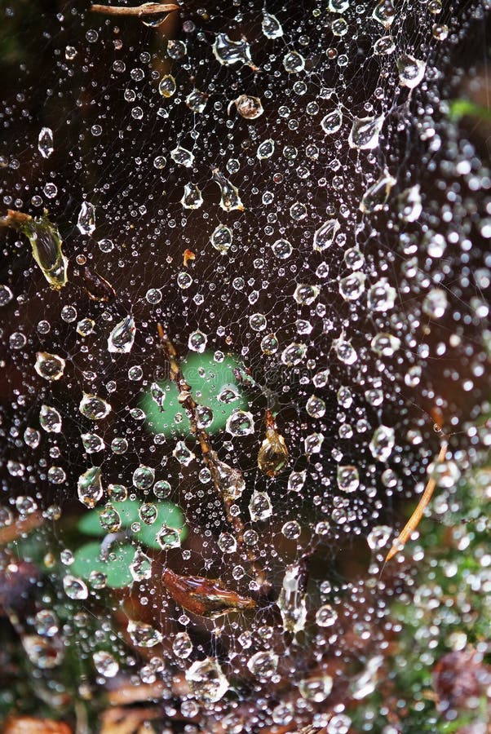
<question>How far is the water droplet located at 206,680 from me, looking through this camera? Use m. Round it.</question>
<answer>0.07 m.</answer>
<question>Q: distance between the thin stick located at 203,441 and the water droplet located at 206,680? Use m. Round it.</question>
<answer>0.03 m.</answer>
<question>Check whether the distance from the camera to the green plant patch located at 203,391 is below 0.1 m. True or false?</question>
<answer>True.</answer>
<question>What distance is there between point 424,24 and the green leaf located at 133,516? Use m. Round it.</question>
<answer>0.06 m.</answer>
